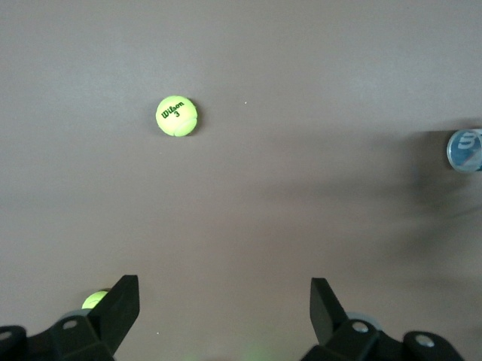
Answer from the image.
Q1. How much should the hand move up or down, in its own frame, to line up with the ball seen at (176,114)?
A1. You'd move 0.147 m up.

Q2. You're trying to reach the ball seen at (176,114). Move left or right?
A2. Should be left.

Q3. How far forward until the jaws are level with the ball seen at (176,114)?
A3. 0.326 m ahead.

